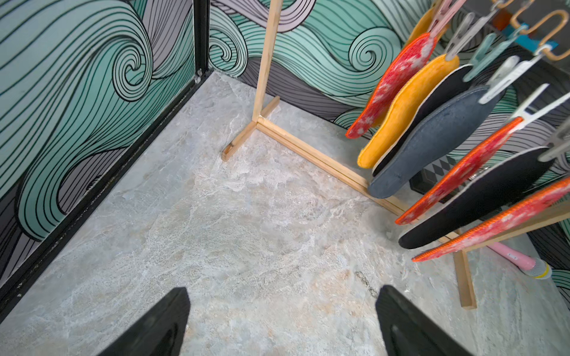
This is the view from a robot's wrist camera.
Swiping the dark grey insole seen at <456, 119> toward the gripper: left or right, from the camera's view?
A: right B: left
Answer: B
From which side should air be blown at the pale orange-edged insole seen at <412, 94> to move it toward the photo's middle, left or right?
A: left B: right
Answer: B
If I rotate the picture 270 degrees clockwise, is the gripper above or below the pale orange-edged insole seen at <412, 94>?
A: above B: below
Answer: B
